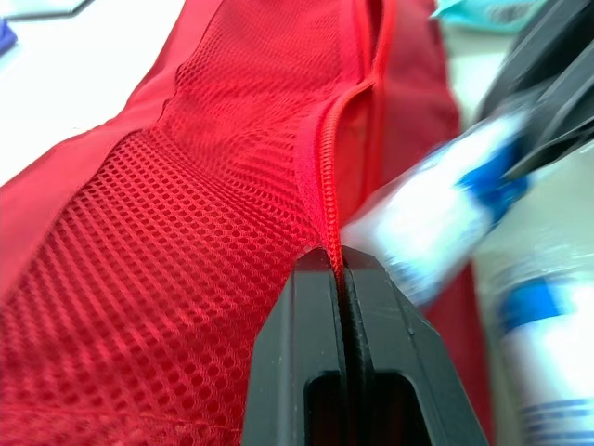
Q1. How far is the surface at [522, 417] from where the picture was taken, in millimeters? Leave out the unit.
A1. 107

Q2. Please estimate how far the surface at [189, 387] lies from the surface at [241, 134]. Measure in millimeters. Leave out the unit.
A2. 113

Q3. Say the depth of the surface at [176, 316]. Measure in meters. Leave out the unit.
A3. 0.106

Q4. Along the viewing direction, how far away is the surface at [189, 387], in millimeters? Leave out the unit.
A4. 90

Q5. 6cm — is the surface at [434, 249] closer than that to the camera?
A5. No

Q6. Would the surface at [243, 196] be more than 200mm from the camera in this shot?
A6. No

